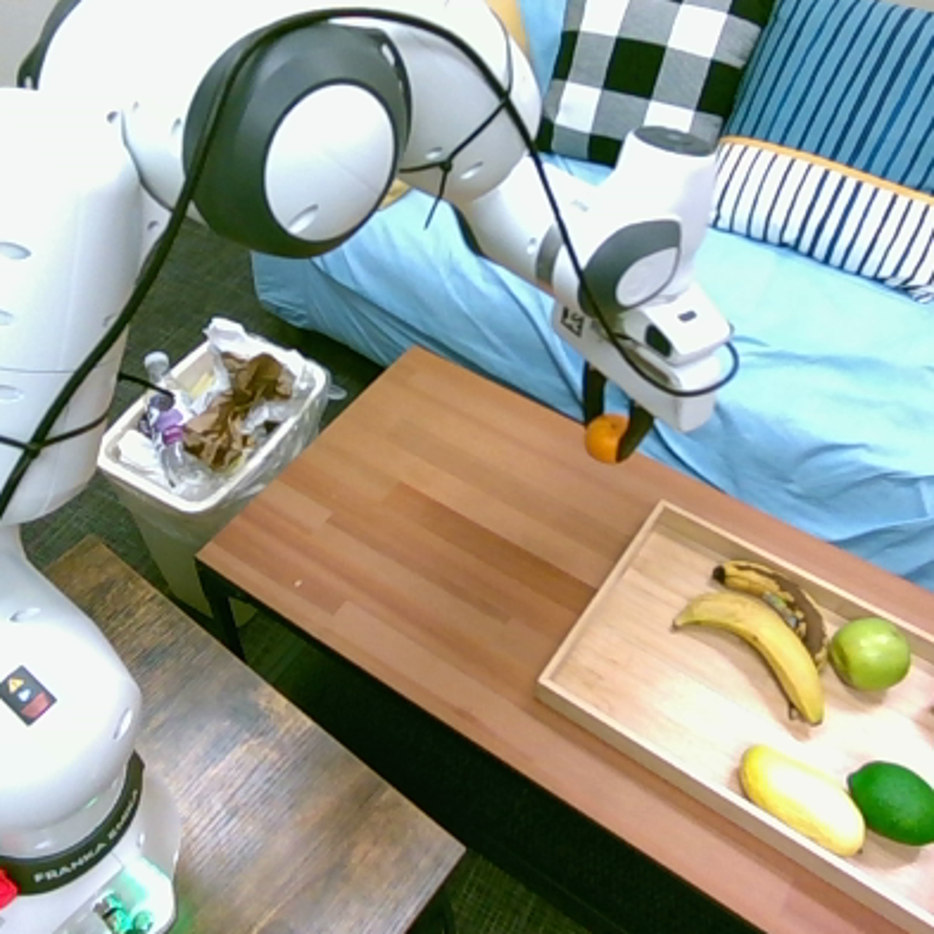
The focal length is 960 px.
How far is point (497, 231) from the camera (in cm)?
81.0
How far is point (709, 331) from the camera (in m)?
0.853
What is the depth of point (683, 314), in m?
0.858
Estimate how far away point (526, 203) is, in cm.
79.5
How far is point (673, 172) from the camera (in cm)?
77.1
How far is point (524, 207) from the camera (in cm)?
79.5
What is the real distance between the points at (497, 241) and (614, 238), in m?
0.106
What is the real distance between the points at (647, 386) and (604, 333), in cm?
7.0
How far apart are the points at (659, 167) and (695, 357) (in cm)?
17.7
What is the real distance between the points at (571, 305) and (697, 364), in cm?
15.1
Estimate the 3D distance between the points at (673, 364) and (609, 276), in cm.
14.6
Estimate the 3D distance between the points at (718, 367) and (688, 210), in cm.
15.6
